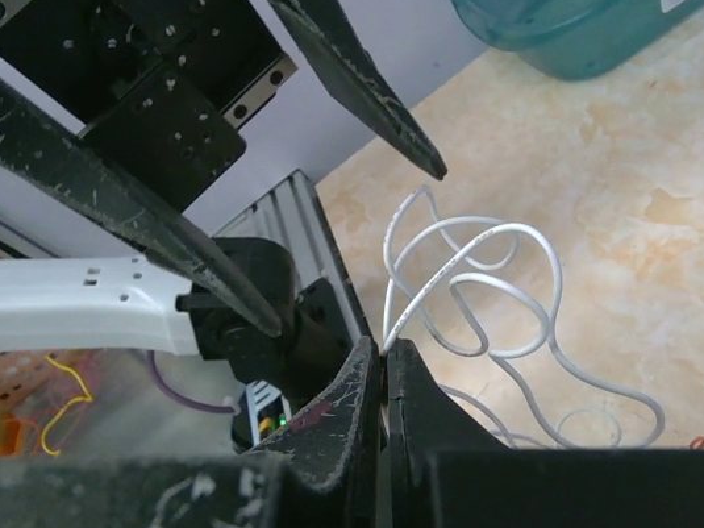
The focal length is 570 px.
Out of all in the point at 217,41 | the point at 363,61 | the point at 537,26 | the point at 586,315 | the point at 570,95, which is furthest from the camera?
the point at 570,95

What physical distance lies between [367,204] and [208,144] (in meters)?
0.387

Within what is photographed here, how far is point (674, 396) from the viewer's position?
31.6 centimetres

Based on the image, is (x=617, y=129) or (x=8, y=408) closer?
(x=617, y=129)

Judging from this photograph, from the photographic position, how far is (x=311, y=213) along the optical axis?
65.2 centimetres

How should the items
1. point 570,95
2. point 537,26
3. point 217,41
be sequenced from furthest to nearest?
point 570,95
point 537,26
point 217,41

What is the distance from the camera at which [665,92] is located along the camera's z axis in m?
0.444

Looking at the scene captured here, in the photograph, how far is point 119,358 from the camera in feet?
2.340

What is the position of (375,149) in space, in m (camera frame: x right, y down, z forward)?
(0.029, -0.131, 0.652)

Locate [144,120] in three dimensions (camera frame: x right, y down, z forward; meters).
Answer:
(-0.071, -0.050, 0.204)

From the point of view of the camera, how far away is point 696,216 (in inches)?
14.47

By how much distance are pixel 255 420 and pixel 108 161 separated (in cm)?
37.2

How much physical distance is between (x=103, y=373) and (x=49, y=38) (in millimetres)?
609

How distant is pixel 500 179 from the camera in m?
0.503

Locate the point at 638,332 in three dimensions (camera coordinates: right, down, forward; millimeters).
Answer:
(185, 44, 350)

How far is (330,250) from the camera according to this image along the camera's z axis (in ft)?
1.950

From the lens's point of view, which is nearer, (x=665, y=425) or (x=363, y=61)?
(x=363, y=61)

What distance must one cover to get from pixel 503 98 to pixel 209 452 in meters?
0.443

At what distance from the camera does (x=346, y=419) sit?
90 millimetres

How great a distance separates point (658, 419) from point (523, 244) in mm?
176

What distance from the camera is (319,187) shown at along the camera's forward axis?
677mm

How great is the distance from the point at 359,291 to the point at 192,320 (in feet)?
0.616

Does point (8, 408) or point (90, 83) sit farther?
point (8, 408)
